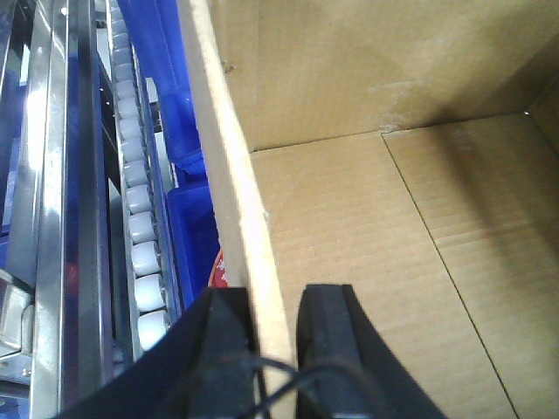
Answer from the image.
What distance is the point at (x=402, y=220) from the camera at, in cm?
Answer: approximately 34.3 centimeters
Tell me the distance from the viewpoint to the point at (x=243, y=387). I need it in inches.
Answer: approximately 3.0 inches
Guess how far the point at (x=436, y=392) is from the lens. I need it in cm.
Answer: approximately 27.5 centimeters
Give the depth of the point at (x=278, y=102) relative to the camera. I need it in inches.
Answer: approximately 12.3 inches
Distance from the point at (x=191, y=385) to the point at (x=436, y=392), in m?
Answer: approximately 0.251 meters
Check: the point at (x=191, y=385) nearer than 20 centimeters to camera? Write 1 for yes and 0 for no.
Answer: 1
